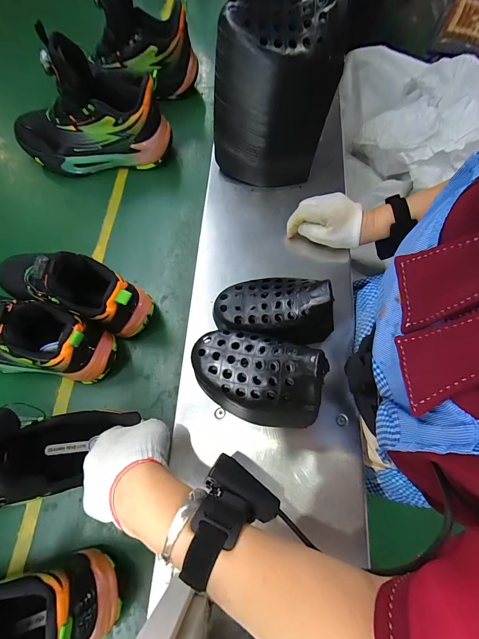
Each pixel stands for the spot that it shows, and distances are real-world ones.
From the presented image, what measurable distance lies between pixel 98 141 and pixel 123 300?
1.141ft

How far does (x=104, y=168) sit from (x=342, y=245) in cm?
45.6

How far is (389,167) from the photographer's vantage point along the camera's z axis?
0.719 meters

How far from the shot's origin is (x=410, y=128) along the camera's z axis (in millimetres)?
649

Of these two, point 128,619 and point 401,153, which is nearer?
point 128,619

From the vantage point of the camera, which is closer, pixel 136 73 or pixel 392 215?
pixel 392 215

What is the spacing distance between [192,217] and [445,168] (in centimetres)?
54.0

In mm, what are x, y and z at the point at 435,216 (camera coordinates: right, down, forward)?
(157, -81, 238)

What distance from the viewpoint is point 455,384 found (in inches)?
6.87

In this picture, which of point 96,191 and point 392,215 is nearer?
point 392,215

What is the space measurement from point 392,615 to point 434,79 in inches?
41.40

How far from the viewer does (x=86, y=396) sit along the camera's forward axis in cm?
43.5

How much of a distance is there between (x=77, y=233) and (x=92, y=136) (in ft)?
0.812

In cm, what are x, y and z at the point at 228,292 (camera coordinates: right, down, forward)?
(-1.3, -3.1, 37.8)

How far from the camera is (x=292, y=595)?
0.188m

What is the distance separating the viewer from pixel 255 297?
36.8cm

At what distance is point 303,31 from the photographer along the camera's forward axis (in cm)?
37.5

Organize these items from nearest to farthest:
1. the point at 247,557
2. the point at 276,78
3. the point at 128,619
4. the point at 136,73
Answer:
1. the point at 247,557
2. the point at 128,619
3. the point at 276,78
4. the point at 136,73

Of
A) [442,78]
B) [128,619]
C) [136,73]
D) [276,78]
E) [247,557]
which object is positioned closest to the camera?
[247,557]

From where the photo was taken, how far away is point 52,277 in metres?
0.360

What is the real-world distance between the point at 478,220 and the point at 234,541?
0.934 feet

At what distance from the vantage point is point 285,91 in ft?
1.343

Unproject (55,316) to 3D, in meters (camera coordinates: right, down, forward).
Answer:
(-0.225, -0.001, 0.382)
